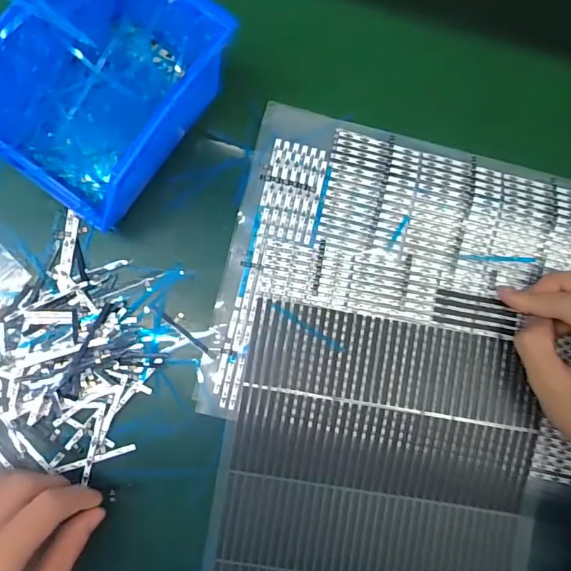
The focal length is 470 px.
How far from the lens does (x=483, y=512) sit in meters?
0.343

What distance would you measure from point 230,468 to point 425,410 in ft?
0.474

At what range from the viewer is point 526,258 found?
0.360 m

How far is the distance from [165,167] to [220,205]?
4.7 cm

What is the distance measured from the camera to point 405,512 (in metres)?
0.337

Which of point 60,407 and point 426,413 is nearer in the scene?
point 60,407

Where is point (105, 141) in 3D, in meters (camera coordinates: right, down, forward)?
(-0.123, -0.097, 0.324)

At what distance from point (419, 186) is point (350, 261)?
7.3cm

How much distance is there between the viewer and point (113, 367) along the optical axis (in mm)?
315

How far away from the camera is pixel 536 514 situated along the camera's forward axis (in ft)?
1.121

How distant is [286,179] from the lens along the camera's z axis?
346 millimetres

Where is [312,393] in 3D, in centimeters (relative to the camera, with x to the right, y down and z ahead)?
(1.8, 7.7, 33.1)

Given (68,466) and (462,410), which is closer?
(68,466)

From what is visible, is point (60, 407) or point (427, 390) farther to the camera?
point (427, 390)

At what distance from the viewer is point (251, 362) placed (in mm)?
329

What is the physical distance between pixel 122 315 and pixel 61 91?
150 millimetres

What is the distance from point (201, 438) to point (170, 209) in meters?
0.165

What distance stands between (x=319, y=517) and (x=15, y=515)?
19.9 centimetres

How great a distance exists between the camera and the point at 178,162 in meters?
0.343

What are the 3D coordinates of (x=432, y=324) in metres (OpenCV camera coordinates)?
(0.104, 0.029, 0.347)

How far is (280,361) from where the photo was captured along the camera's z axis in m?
0.331
